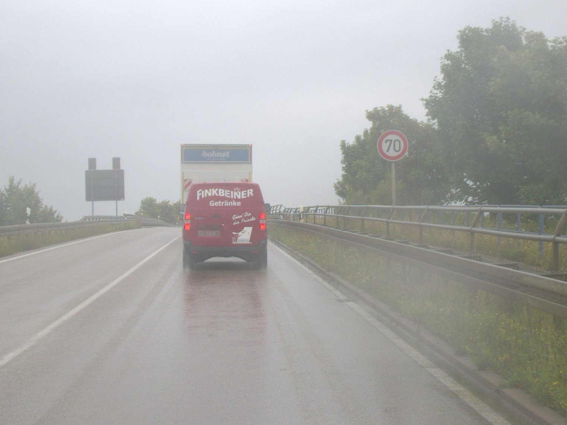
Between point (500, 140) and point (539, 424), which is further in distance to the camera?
point (500, 140)

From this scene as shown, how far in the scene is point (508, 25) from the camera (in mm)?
43441

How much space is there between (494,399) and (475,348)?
111cm

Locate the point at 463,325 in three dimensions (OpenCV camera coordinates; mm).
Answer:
(1794, 1118, 12795)

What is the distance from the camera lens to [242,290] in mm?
27037

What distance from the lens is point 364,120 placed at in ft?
80.6

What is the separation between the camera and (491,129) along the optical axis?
4151 cm

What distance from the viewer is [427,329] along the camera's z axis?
44.9 ft

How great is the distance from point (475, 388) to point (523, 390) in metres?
2.12

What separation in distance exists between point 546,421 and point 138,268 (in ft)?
64.4

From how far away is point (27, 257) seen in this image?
1294 inches

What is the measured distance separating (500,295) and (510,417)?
15.4ft

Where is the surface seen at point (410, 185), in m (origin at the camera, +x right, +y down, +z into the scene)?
(6.08, -1.29, 61.42)

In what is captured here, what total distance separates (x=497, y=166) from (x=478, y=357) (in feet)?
101

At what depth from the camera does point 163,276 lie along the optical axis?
2512 centimetres

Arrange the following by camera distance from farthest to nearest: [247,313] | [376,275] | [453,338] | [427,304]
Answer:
[247,313], [376,275], [427,304], [453,338]

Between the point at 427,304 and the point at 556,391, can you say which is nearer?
the point at 556,391

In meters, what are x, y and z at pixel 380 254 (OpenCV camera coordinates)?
(1.88, 0.81, 24.70)

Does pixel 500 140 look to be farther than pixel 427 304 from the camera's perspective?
Yes

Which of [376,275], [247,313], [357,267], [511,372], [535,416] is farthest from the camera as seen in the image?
[247,313]

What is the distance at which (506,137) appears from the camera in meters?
41.3

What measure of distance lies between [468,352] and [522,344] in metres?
1.99

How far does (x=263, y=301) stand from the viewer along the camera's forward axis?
26968 millimetres
